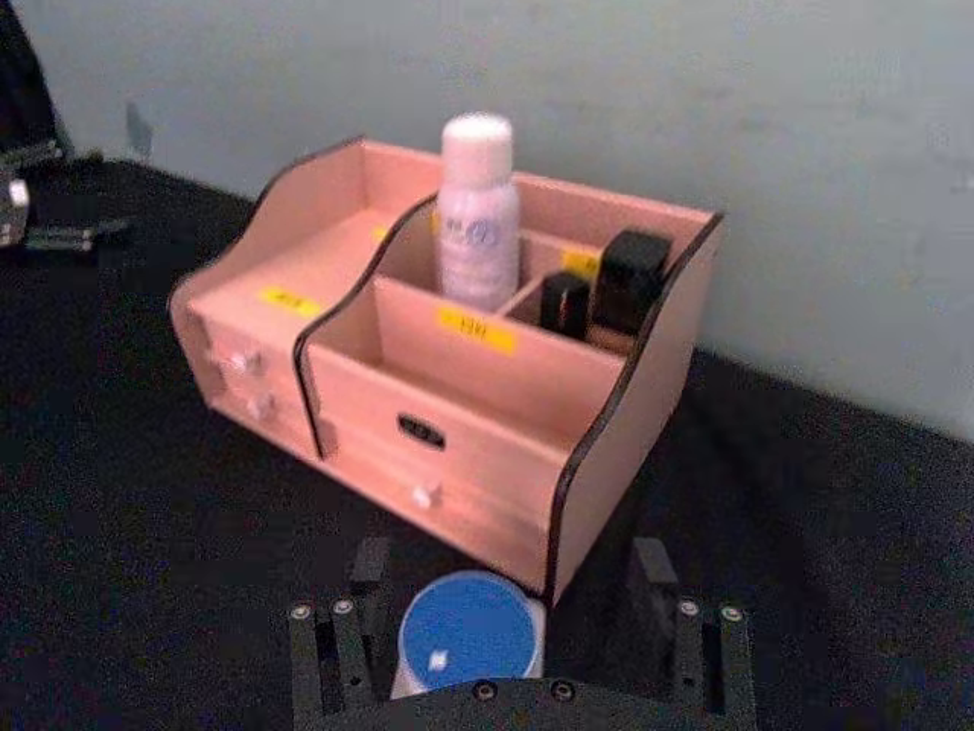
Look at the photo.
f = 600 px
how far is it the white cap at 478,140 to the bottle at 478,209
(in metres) 0.033 metres
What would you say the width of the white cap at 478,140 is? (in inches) 1.3 inches
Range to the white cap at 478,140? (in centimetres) 28.8 centimetres
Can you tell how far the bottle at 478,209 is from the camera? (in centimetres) 30.3 centimetres
